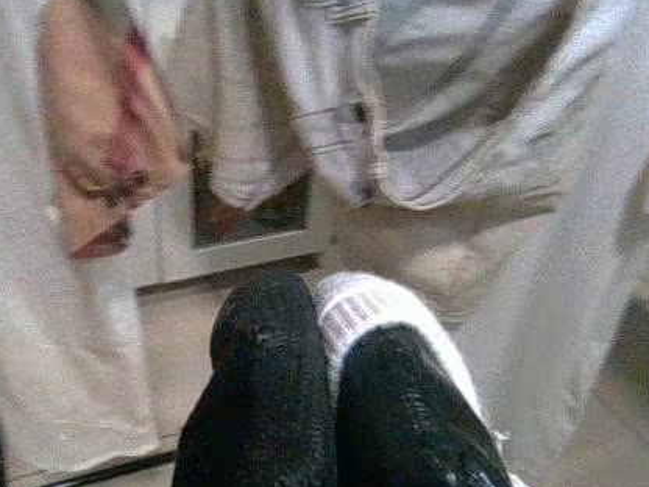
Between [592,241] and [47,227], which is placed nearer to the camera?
[47,227]

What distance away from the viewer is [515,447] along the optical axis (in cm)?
95.9

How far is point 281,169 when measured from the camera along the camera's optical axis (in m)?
0.653

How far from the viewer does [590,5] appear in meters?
0.453

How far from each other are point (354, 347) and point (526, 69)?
1.684 ft

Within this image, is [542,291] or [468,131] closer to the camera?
[468,131]

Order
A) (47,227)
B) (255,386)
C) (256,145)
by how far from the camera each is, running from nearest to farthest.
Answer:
(255,386)
(47,227)
(256,145)

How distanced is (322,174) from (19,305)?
11.29 inches

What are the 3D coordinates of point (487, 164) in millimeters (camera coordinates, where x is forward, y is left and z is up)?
(539, -135, 66)

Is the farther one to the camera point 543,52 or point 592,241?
point 592,241

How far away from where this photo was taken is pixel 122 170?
14.59 inches

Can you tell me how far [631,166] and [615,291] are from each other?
0.175 metres

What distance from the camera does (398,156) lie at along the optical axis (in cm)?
54.2

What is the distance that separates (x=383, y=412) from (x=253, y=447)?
15 mm

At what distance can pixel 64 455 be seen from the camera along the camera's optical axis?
0.663 meters

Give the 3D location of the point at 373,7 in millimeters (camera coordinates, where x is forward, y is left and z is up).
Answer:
(473, -36, 175)

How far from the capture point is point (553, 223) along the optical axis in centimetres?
72.3

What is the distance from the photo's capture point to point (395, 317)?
0.080 metres

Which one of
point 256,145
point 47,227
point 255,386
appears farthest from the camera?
point 256,145

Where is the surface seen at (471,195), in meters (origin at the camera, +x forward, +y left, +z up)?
(0.562, -0.128, 0.042)

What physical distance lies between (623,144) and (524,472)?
55.3 centimetres

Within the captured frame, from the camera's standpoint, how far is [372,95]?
0.489 metres

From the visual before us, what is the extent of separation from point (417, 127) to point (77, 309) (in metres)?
0.354
